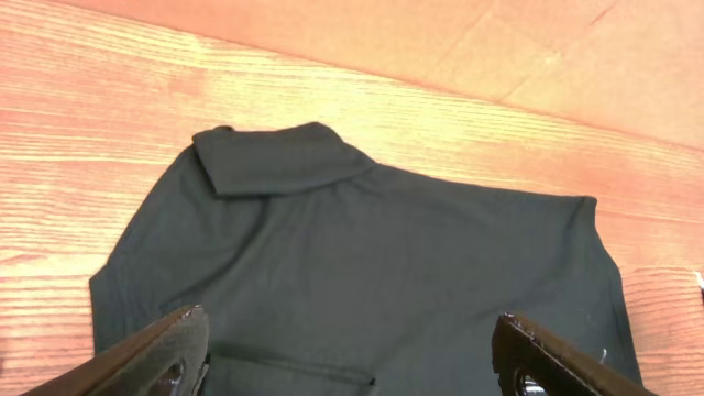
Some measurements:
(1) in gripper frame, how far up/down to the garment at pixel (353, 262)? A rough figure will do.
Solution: down by 16 centimeters
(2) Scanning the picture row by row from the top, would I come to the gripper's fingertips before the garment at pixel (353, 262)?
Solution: no
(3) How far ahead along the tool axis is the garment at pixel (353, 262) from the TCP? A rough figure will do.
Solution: 24 centimeters
